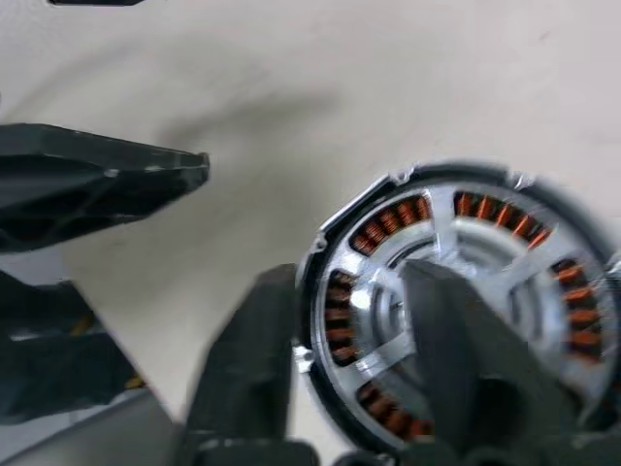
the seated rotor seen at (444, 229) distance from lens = 0.100 meters
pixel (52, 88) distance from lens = 0.228 meters
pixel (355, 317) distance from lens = 0.101 meters
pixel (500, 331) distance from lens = 0.068 meters
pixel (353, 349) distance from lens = 0.099 meters
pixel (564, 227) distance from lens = 0.091 meters
